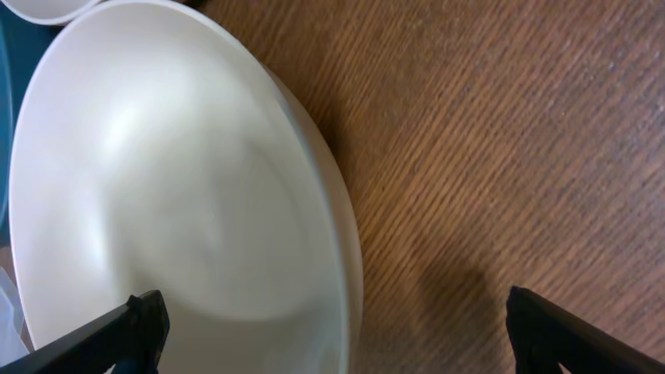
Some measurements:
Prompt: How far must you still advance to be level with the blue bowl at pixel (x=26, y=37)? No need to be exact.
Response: Looks like 12cm.

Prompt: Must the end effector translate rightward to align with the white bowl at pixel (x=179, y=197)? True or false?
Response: false

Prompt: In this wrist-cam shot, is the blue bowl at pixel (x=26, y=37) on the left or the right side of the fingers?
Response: The blue bowl at pixel (x=26, y=37)? left.

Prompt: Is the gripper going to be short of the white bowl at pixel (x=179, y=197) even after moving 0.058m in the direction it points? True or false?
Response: true

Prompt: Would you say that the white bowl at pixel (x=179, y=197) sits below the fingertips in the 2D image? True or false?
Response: False.

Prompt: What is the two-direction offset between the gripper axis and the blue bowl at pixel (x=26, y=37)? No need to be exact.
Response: Go 16cm left and 7cm up.

